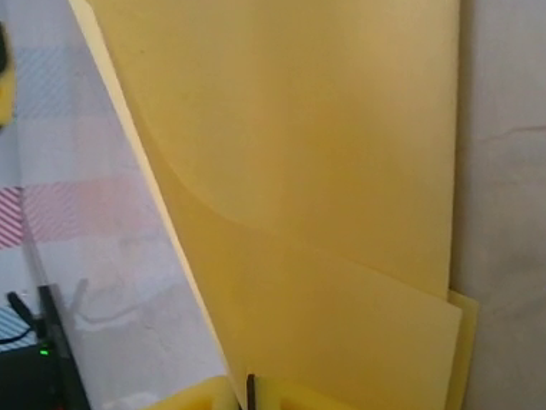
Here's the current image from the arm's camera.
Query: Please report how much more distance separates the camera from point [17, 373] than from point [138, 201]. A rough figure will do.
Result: approx. 21 centimetres
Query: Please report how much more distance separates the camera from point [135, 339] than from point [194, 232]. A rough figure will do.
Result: approx. 17 centimetres
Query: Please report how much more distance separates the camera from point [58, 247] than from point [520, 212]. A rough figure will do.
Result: approx. 36 centimetres
